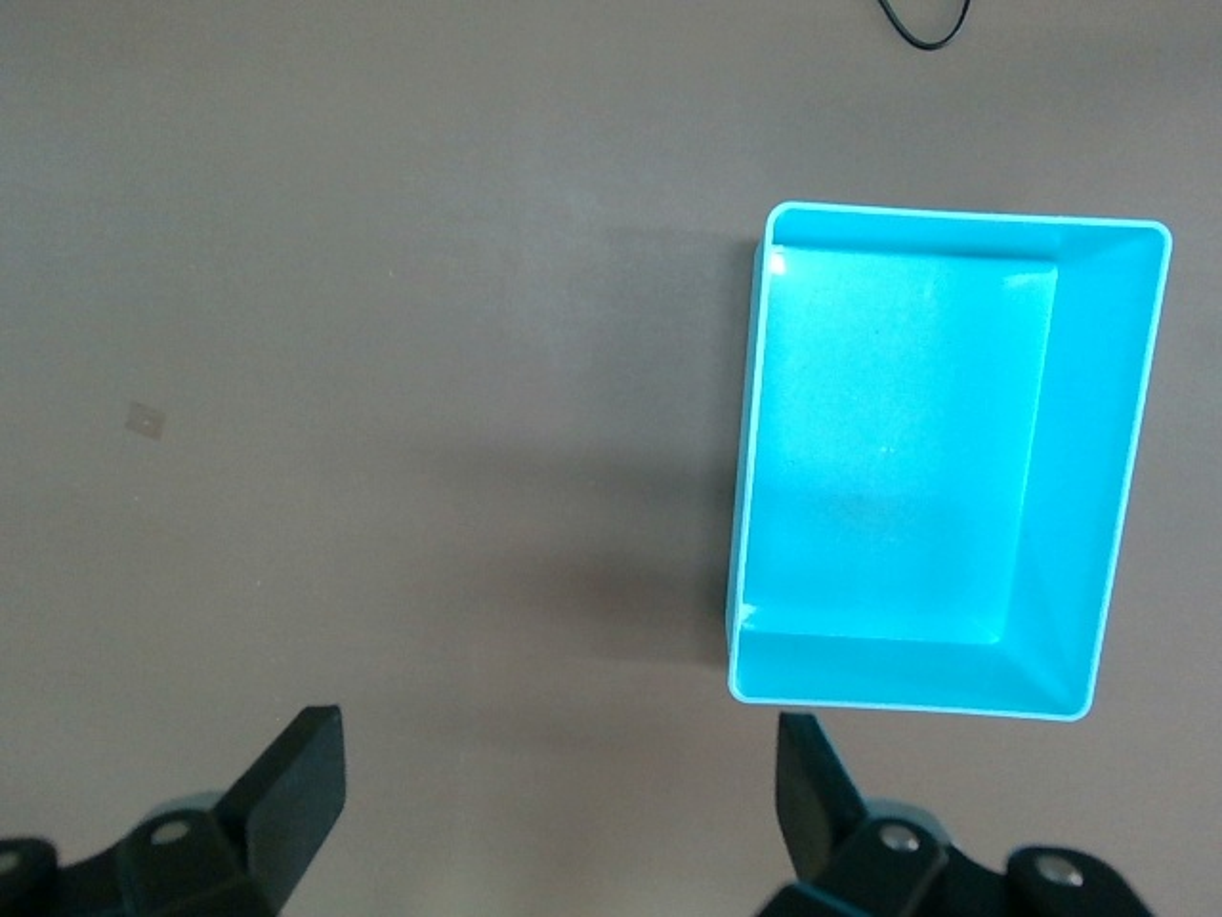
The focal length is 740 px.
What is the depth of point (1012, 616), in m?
0.565
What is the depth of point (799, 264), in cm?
53.7
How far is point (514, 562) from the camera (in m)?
0.582
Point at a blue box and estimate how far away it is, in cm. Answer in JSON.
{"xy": [1089, 478], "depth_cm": 49.0}
